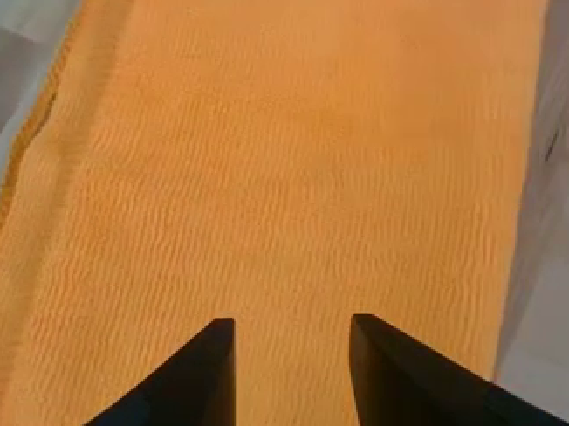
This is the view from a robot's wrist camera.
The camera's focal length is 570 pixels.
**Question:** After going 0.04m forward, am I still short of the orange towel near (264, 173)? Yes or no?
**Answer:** yes

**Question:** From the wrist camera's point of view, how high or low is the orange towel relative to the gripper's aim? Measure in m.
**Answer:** 0.014m up

